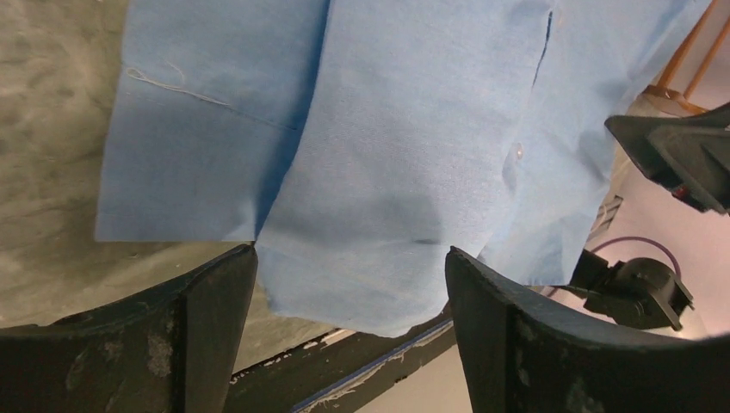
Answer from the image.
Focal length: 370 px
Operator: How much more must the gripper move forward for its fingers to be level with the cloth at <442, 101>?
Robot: I'd say 7 cm.
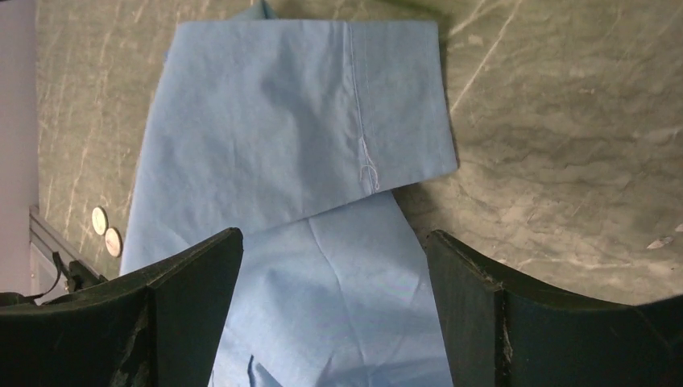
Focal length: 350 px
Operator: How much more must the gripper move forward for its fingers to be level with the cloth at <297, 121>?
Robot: I'd say 8 cm.
